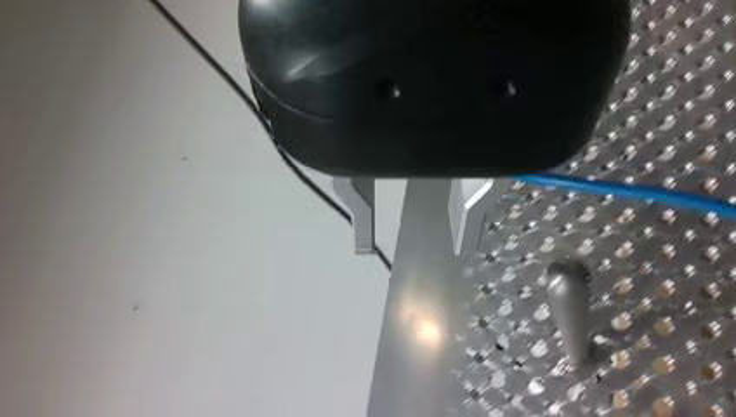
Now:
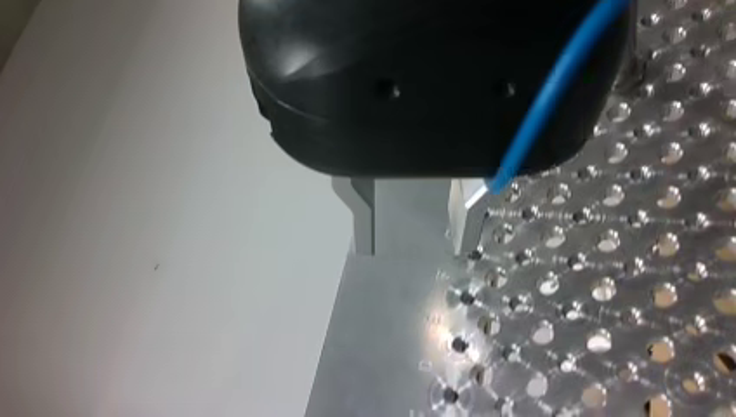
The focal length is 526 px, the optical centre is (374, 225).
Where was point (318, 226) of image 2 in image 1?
[296, 270]
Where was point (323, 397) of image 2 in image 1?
out of view
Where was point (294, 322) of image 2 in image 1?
[277, 367]
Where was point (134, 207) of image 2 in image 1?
[109, 244]
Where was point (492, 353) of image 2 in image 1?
out of view
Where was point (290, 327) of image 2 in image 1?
[273, 372]
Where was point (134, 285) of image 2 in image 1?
[114, 327]
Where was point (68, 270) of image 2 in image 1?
[45, 309]
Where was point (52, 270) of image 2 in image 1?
[29, 309]
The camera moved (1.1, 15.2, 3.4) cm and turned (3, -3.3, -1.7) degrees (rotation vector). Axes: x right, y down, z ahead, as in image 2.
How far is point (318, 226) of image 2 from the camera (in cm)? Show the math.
In image 1: (296, 270)
Lens distortion: small
Corrected for the turn = (296, 270) rotated by (-3, 3.3, 1.7) degrees = (325, 296)
Parallax in y = 296 - 226 = 70 px
Pixels from centre = 296 - 225 = 71 px
Depth = (focal length · move down - pixels from centre · move ahead) / parallax = (526 · 15.2 - 71 · 3.4) / 70 = (7995.2 - 241.4) / 70 = 7753.8 / 70 = 110.8 cm
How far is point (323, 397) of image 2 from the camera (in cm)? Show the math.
In image 1: out of view, so can't triangulate
Estimated depth ≈ 22.4 cm
